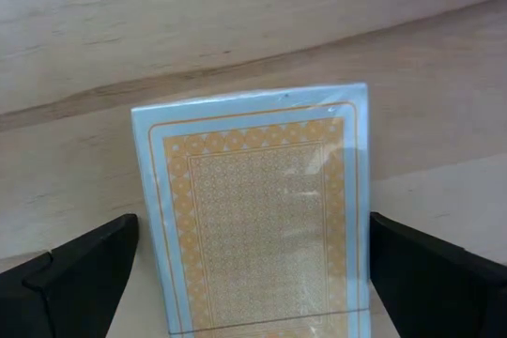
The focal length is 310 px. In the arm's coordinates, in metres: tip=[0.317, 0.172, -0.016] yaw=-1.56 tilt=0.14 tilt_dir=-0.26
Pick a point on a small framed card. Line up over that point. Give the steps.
Small framed card: at (253, 158)
Spot straight below the gripper: (247, 224)
Error right in the picture ≈ -0.002 m
Error up in the picture ≈ 0.027 m
Picture right, in the arm's axes = (cos(yaw), sin(yaw)) = (cos(-1.56), sin(-1.56)) = (0.011, -1.000)
Picture up, in the arm's axes = (-sin(yaw), cos(yaw)) = (1.000, 0.011)
Move = error right · picture right + error up · picture up = -0.002 · (0.011, -1.000) + 0.027 · (1.000, 0.011) = (0.027, 0.002) m
Goal = tip + move = (0.317, 0.172) + (0.027, 0.002) = (0.344, 0.174) m
Length of the move = √(0.027² + 0.002²) = 0.027 m
Already lined up (within 0.02 m)? 0.027 ≥ 0.02, so no
